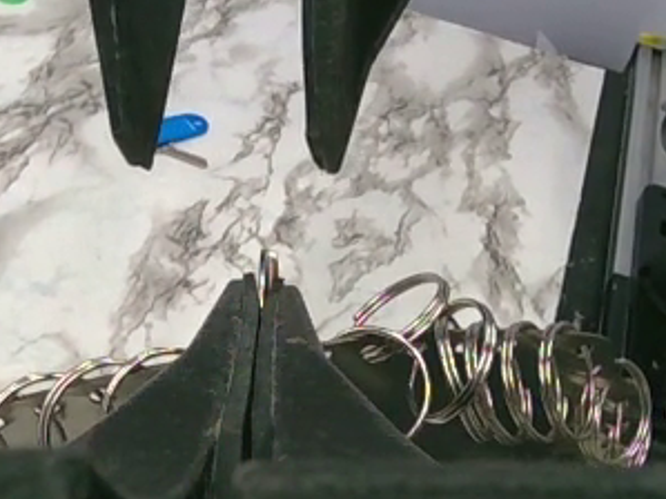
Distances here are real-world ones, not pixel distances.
1. What's the length of the vector from the spot at 217,70 to the spot at 108,143?
11.3 centimetres
2. I'd like the distance from the camera to the spot at 364,475.
3.4 centimetres
3. Could you tell me how far apart the spot at 341,279 and the spot at 475,70 really are?
25.9 centimetres
4. Estimate the distance that separates the spot at 542,85 and the spot at 364,475.
65.8 centimetres
5. For this image, determine the depth of the spot at 542,85.
66.0 centimetres
6. How far does the spot at 108,143 lie from the point of view of this shot?
52.6 centimetres
7. the spot at 341,279 further from lens than the spot at 475,70
Yes or no?
No
